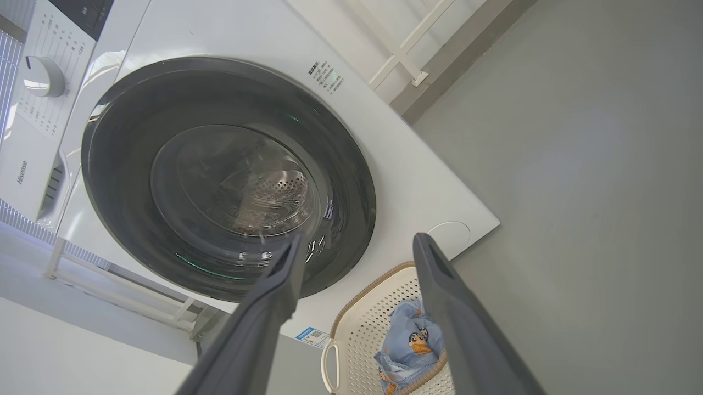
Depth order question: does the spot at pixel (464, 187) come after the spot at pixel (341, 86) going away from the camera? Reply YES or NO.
YES
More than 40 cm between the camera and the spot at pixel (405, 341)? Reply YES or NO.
YES
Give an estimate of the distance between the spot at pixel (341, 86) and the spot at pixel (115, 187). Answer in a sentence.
The real-world distance between the spot at pixel (341, 86) and the spot at pixel (115, 187) is approximately 38.9 cm.
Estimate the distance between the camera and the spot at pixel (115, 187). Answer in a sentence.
The spot at pixel (115, 187) appears at a camera distance of 42.6 cm.
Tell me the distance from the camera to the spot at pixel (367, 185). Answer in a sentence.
The estimated depth of the spot at pixel (367, 185) from the camera is 42.4 cm.
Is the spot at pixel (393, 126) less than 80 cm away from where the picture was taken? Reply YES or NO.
YES
